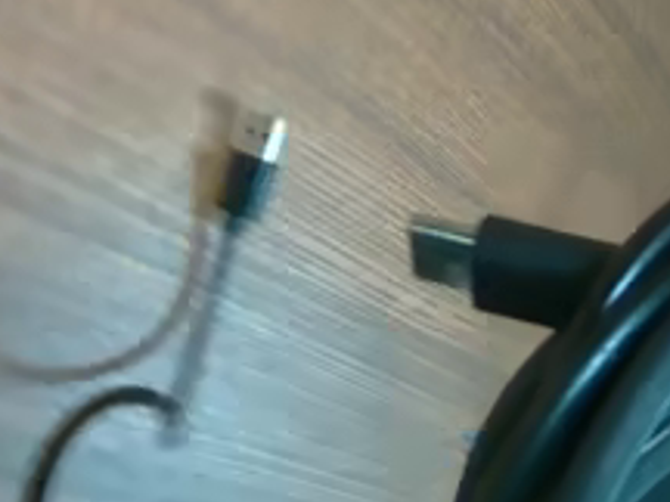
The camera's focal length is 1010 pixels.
How far does the camera sit from the spot at pixel x=75, y=457 (cm)? Number only. -> 27.6
How far does the camera sit from the spot at pixel x=327, y=178 (cm)? Number only. -> 32.1
How far does the camera sit from the spot at pixel x=206, y=10 (cm)? Number only. -> 28.1
How far does the camera sit from the spot at pixel x=510, y=128 (cm)? Number only. -> 37.9
How far does the camera sit from the spot at pixel x=311, y=63 (cm)? Number only. -> 30.8
How far does the camera sit from the spot at pixel x=7, y=391 (cm)? Number only. -> 26.0
